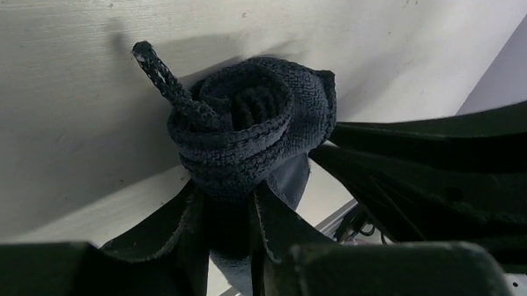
Depth estimate for the dark navy towel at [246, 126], please. Measure in inches.
The dark navy towel is at a depth of 4.7 in.
